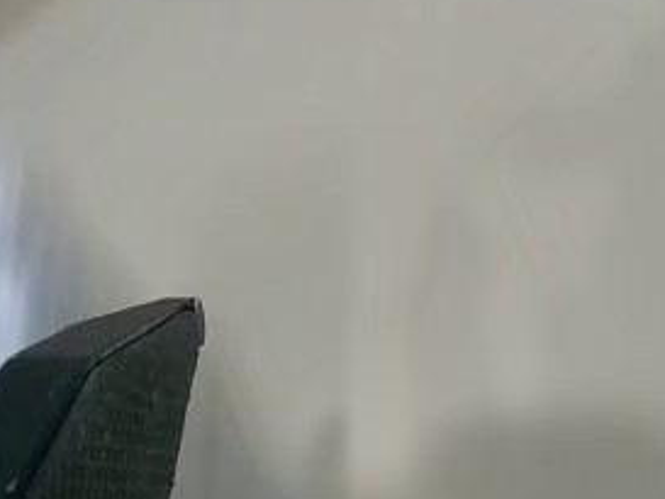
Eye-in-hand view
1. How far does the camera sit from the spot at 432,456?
~21.2 cm
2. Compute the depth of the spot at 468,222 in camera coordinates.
~25.7 cm
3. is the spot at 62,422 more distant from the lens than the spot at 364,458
no
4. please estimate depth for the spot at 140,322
~9.2 cm
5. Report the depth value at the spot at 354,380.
~23.8 cm
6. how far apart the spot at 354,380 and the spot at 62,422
~16.8 cm
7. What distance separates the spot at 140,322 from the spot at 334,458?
~14.0 cm
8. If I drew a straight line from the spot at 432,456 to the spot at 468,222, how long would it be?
~7.2 cm
